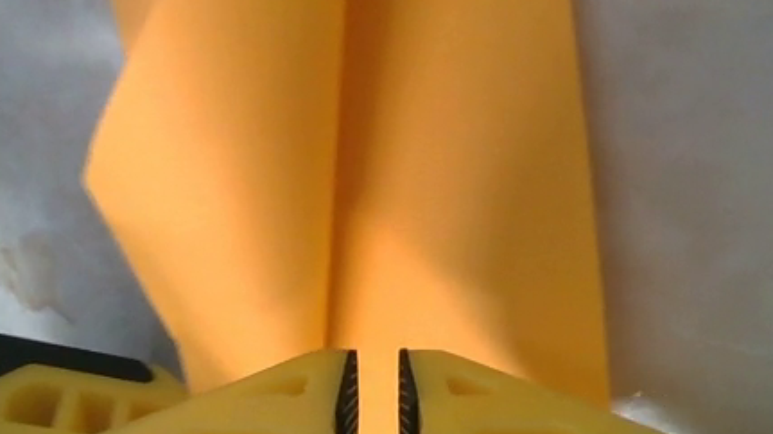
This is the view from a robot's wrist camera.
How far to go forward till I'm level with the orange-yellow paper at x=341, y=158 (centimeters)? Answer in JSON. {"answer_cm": 2.8}
